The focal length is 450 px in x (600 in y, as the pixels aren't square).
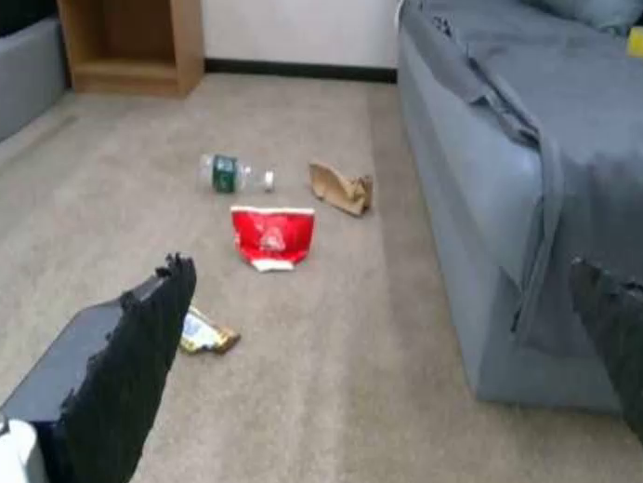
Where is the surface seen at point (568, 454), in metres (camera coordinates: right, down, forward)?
(0.342, 0.221, 0.596)

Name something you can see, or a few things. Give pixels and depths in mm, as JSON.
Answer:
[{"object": "red-and-white carton", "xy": [272, 236], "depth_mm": 914}, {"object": "yellow-silver wrapper", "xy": [209, 333], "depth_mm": 742}, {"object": "green label", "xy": [231, 175], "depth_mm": 1127}]

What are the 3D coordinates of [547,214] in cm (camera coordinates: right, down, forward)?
(24.2, -2.1, 47.2)

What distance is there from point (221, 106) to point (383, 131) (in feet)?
1.922

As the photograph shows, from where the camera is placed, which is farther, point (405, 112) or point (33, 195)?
point (405, 112)

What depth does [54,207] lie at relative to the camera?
1.069 metres

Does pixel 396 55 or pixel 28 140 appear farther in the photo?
pixel 396 55

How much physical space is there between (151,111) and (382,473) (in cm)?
133.8

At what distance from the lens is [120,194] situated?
113.4 cm

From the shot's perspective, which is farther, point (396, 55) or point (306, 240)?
point (396, 55)

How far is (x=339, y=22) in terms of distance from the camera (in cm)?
190.1

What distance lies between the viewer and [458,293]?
760 millimetres

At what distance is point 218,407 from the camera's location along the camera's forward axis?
650 millimetres

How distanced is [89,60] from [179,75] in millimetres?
378

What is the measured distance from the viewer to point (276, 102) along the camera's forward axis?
1.718 meters

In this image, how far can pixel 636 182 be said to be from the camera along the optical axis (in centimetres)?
46.6

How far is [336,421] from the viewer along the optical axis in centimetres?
63.4

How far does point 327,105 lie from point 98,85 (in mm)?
836
